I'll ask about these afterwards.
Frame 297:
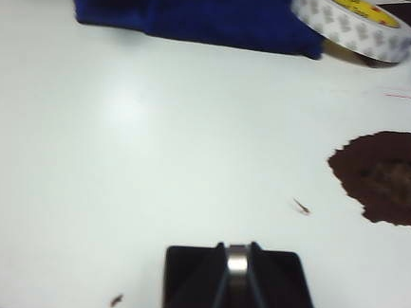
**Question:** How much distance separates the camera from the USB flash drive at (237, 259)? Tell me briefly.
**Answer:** 92 millimetres or so.

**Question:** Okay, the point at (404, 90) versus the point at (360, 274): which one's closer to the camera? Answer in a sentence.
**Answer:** The point at (360, 274) is closer.

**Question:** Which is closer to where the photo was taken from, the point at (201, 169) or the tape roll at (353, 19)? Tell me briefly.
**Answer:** Closer: the point at (201, 169)

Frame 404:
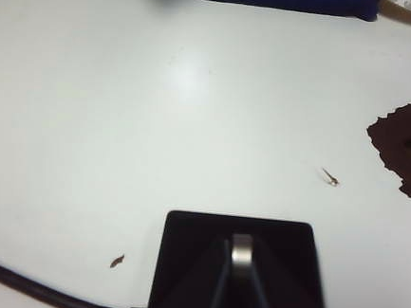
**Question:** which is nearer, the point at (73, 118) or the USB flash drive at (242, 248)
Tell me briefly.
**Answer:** Going with the USB flash drive at (242, 248).

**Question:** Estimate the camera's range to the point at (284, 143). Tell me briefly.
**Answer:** Somewhere near 169 millimetres.

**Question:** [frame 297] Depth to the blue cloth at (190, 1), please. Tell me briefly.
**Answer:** Depth: 370 millimetres.

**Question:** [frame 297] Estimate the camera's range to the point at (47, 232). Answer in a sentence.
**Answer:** It's about 176 millimetres away.

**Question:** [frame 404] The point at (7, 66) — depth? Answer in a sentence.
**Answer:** It's about 196 millimetres away.

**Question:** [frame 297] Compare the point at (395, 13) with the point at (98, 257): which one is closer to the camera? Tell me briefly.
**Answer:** Going with the point at (98, 257).

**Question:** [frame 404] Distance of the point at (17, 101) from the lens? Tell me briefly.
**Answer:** Around 181 millimetres.

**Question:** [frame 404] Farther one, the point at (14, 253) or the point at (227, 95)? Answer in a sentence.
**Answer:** The point at (227, 95) is farther.

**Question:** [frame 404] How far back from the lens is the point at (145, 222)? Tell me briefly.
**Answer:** Looks like 144 millimetres.

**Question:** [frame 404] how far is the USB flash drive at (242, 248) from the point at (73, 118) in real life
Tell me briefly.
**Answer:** Just about 106 millimetres.

